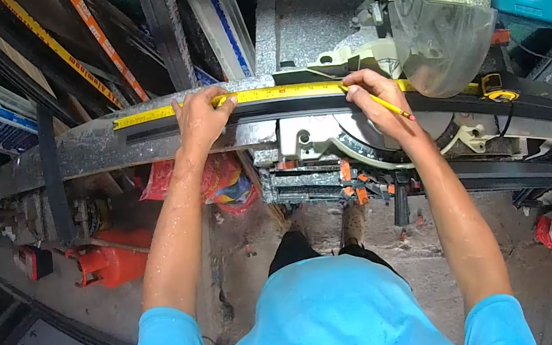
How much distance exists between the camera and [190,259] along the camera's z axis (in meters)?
0.346

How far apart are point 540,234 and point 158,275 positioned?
1766mm

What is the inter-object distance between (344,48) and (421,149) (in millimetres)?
219

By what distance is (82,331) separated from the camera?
1.470 m

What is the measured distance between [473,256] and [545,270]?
1537 millimetres

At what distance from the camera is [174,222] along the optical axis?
0.363m

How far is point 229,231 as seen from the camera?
145.5 cm

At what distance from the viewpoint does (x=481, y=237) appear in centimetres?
28.7

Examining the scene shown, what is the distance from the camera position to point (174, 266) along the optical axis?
325mm

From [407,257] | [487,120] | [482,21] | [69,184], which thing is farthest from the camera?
[407,257]

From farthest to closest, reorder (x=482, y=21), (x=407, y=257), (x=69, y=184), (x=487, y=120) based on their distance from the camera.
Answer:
1. (x=407, y=257)
2. (x=69, y=184)
3. (x=487, y=120)
4. (x=482, y=21)

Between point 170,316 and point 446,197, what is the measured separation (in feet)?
1.281

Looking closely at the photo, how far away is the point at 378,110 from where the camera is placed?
0.373 m

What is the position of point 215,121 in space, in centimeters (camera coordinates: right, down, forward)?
(-10.1, -8.7, 45.0)

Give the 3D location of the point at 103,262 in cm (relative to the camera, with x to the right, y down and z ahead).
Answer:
(-84.9, 40.1, 109.6)

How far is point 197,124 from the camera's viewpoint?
43.5cm

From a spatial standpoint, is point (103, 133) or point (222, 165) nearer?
point (103, 133)

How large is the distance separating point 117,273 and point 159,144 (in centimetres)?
96.2

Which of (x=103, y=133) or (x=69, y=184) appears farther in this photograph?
(x=69, y=184)

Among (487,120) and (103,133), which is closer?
(487,120)

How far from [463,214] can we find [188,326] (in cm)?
38.4

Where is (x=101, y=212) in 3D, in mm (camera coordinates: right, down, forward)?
(-1003, 193, 1333)

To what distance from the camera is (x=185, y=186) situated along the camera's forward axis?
0.396 m
